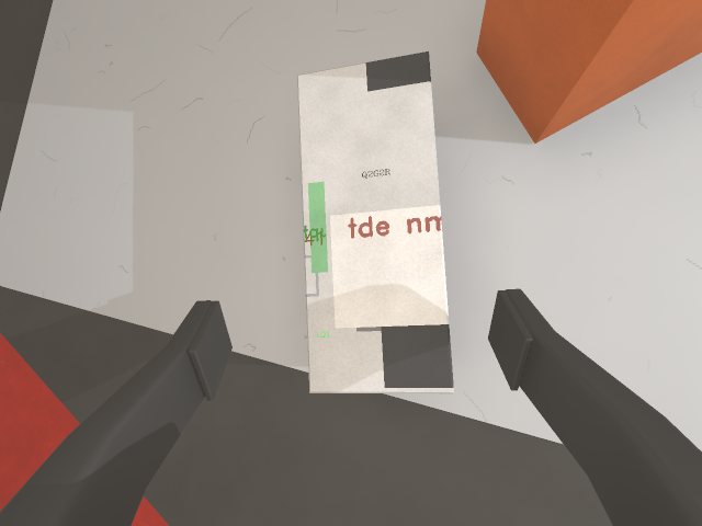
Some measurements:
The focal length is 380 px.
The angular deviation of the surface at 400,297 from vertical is 90°.
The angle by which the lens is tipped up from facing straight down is 13°.
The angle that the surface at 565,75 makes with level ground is 90°.
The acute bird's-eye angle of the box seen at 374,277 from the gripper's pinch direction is 89°.
